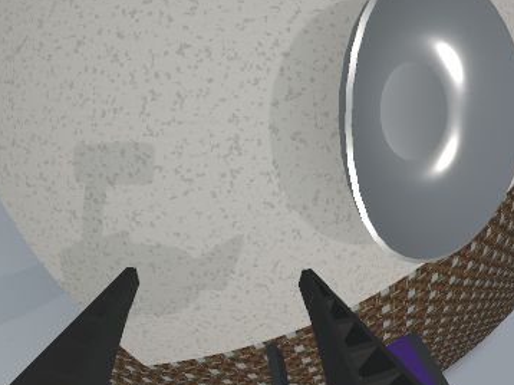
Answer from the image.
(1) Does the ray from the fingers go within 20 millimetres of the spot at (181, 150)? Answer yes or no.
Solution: No.
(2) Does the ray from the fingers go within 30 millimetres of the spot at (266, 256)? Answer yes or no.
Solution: No.
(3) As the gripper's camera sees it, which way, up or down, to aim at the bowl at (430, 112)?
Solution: Pointing the TCP at the bowl at (430, 112) means moving it in the image up.
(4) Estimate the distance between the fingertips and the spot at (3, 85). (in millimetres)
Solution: Measured from the fingertips, the spot at (3, 85) is 210 millimetres away.
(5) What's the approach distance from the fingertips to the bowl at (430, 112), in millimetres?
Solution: Looking down the gripper's axis, the fingertips are behind the bowl at (430, 112) by 62 millimetres.
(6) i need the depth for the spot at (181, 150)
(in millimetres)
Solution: In camera coordinates, the spot at (181, 150) has a depth of 153 millimetres.
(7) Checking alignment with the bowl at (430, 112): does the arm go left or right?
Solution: The side of the gripper that the bowl at (430, 112) is on is the right.
